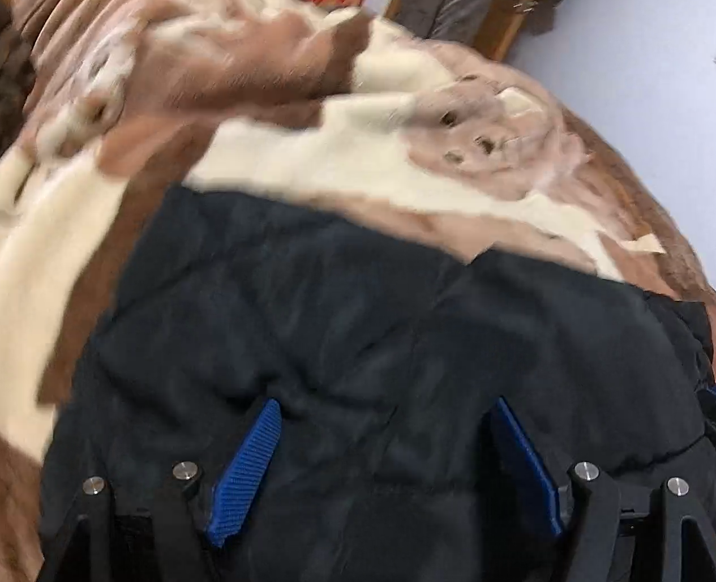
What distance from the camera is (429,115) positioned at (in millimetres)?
448

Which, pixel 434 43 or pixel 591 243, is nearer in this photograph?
pixel 591 243

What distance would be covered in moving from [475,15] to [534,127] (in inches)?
103.34

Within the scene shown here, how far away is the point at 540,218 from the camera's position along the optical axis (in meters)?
0.414

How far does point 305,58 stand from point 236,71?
94 mm

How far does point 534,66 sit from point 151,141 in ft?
8.172

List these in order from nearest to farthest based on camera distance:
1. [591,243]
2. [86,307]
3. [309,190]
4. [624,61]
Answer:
[86,307] < [309,190] < [591,243] < [624,61]

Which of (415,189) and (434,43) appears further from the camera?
(434,43)

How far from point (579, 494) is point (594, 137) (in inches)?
38.56

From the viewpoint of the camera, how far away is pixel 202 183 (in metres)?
0.298

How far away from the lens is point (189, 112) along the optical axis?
1.193 feet

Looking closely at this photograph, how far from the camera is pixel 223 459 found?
0.245 ft

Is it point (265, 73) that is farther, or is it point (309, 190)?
point (265, 73)

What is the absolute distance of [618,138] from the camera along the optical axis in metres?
1.232

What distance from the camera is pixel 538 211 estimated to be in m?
0.425

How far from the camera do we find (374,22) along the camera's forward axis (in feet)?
1.567

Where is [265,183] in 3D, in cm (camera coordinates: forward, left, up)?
(31.1, 8.8, 10.2)

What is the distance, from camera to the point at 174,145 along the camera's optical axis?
12.62 inches

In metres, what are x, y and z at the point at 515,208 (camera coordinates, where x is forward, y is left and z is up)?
(0.414, -0.204, 0.110)

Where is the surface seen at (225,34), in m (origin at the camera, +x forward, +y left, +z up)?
(0.349, 0.185, 0.345)

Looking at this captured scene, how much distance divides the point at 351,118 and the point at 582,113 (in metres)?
1.820

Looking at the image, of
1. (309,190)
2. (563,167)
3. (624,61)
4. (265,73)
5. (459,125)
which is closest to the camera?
(309,190)

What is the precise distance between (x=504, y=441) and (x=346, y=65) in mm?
489
